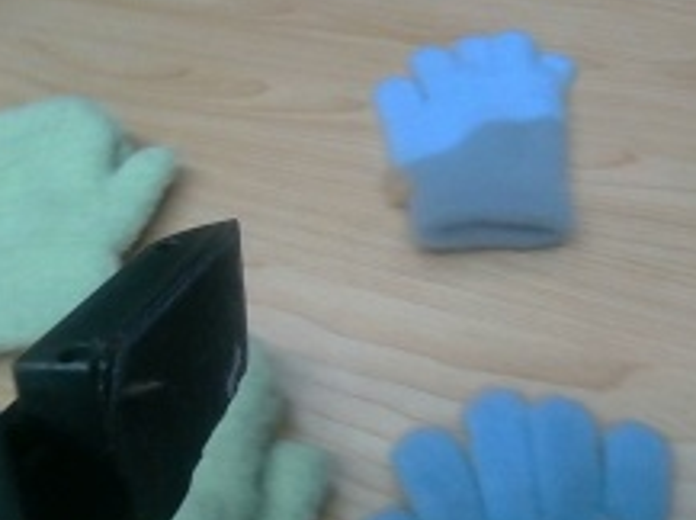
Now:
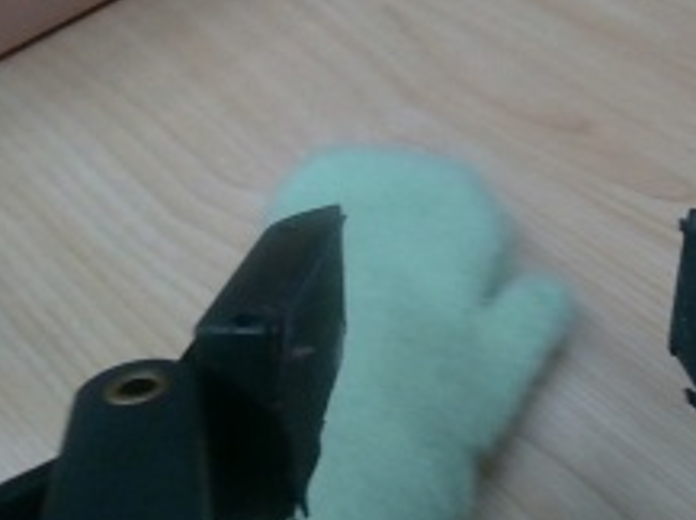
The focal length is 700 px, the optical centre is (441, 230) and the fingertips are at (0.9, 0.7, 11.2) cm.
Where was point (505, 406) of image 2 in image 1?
[132, 220]
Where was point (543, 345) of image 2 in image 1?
[156, 181]
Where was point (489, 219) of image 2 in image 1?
[102, 121]
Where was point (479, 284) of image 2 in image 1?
[102, 159]
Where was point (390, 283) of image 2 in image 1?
[39, 178]
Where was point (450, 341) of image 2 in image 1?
[87, 197]
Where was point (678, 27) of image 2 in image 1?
out of view
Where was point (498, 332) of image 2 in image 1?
[122, 183]
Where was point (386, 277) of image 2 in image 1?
[36, 175]
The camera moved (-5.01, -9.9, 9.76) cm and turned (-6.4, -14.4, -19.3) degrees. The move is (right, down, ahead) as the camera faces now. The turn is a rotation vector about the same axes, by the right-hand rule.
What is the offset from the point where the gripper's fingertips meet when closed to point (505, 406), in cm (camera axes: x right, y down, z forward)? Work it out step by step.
Same point in image 1: (132, 220)
Lens distortion: small
Without the rotation = (132, 220) rotated by (6.4, 14.4, 19.3) degrees = (351, 78)
Shift in y = 78 - 406 = -328 px
Pixels from centre = 78 - 230 = -152 px
Depth = (focal length * move down - pixels from centre * move ahead) / shift = (700 * (-9.9) - (-152) * 9.76) / (-328) = (-6930 - (-1483.52)) / (-328) = -5446.48 / (-328) = 16.6 cm
Right of the camera = (x - centre x) * depth / focal length = (505 - 441) * 16.6 / 700 = 1.5 cm
Down from the camera = (y - centre y) * depth / focal length = (406 - 230) * 16.6 / 700 = 4.2 cm
Offset = (right, down, depth) - fingertips = (1.5, 4.2, 16.6) - (0.9, 0.7, 11.2) = (0.6, 3.5, 5.4) cm
If I closed now, would that point be between the fingertips? no
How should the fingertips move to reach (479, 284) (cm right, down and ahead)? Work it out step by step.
Same point in image 1: (102, 159)
Lens distortion: small
Without the rotation = (102, 159) rotated by (6.4, 14.4, 19.3) degrees = (343, 14)
Shift in y = 14 - 284 = -270 px
Pixels from centre = 14 - 230 = -216 px
Depth = (focal length * move down - pixels from centre * move ahead) / shift = (700 * (-9.9) - (-216) * 9.76) / (-270) = (-6930 - (-2108.16)) / (-270) = -4821.84 / (-270) = 17.9 cm
Right of the camera = (x - centre x) * depth / focal length = (479 - 441) * 17.9 / 700 = 1.0 cm
Down from the camera = (y - centre y) * depth / focal length = (284 - 230) * 17.9 / 700 = 1.4 cm
Offset = (right, down, depth) - fingertips = (1.0, 1.4, 17.9) - (0.9, 0.7, 11.2) = (0.1, 0.7, 6.7) cm
If I closed now, would that point be between the fingertips? no
